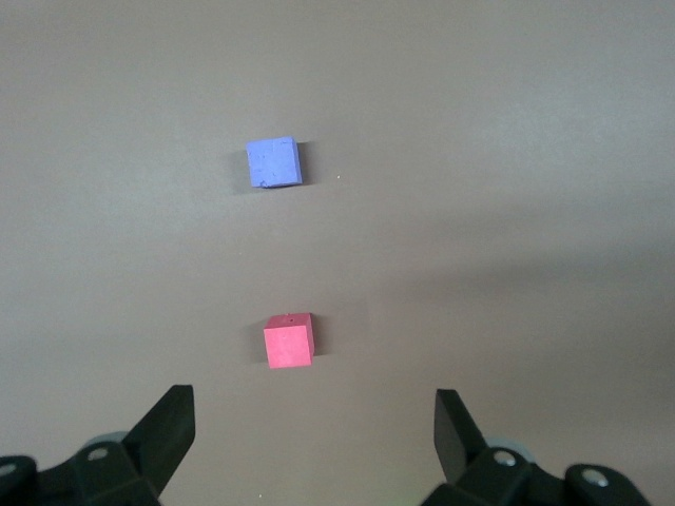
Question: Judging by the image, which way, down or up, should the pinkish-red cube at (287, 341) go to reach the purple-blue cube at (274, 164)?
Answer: up

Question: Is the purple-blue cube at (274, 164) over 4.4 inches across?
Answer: No.

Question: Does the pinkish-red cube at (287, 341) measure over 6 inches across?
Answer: No.

